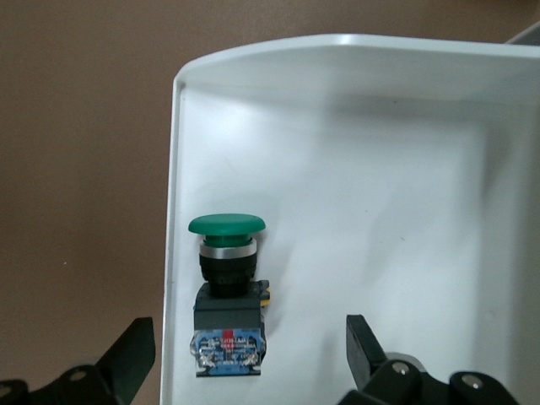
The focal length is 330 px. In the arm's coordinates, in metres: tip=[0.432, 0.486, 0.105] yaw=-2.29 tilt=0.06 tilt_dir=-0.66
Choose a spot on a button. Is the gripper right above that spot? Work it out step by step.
Button: at (225, 291)
Going straight down, the gripper lands at: (252, 306)
Gap right in the picture ≈ -0.016 m
Gap up in the picture ≈ 0.007 m
Picture right, in the arm's axes = (cos(yaw), sin(yaw)) = (cos(-2.29), sin(-2.29)) = (-0.659, -0.752)
Picture up, in the arm's axes = (-sin(yaw), cos(yaw)) = (0.752, -0.659)
Move = gap right × picture right + gap up × picture up = -0.016 × (-0.659, -0.752) + 0.007 × (0.752, -0.659) = (0.016, 0.007) m
Target = tip + move = (0.432, 0.486) + (0.016, 0.007) = (0.448, 0.493) m
Length of the move = √(0.016² + 0.007²) = 0.017 m
Lined up (within 0.02 m)? 0.017 < 0.02, so yes
